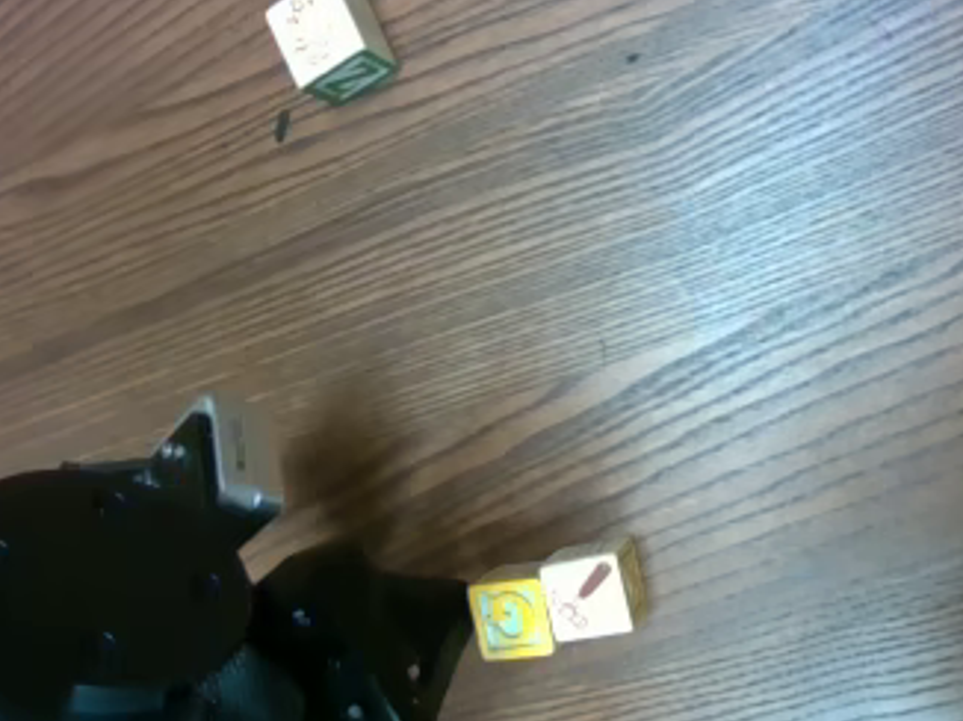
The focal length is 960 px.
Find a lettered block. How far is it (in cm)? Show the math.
Pixel: (503, 598)
Edge pixels: (501, 568), (519, 658)
Span in the image = √((519 − 501)² + (658 − 568)²) = 92 px
True span ≈ 3.5 cm
Distance = focal length × true span ÷ span in the image = 960 × 3.5 ÷ 92 = 36.5 cm
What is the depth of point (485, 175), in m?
0.366
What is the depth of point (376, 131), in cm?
37.4
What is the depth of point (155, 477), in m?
0.297
